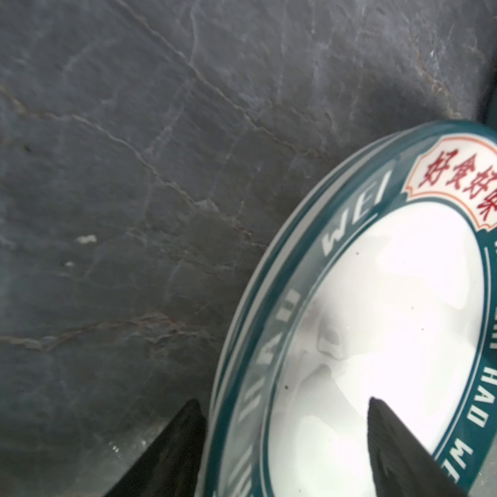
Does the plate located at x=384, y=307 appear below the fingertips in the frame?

No.

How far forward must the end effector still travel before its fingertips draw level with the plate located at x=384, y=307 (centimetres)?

Roughly 4.2 cm.

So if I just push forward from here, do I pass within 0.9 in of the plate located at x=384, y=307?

No.

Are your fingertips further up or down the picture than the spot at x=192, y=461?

Up.

